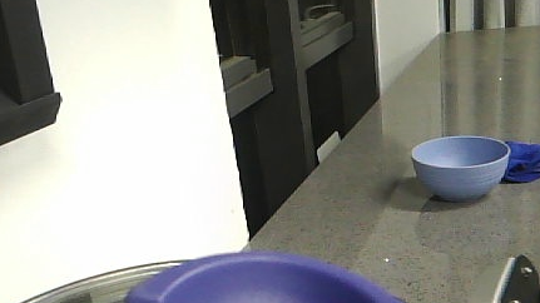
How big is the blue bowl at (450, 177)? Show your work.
Actual size: about 12.7 cm
Edge pixels: (415, 168), (505, 168)
Apparent size = 505 - 415 = 90 px
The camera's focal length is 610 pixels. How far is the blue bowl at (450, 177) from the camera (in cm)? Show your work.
Distance = focal length * actual size / apparent size = 610 * 12.7 / 90 = 86.1 cm
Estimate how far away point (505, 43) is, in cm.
200.2
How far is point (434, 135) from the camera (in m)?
1.243
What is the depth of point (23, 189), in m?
0.521
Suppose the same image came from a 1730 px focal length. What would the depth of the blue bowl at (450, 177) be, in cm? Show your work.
Distance = focal length * actual size / apparent size = 1730 * 12.7 / 90 = 244.1 cm
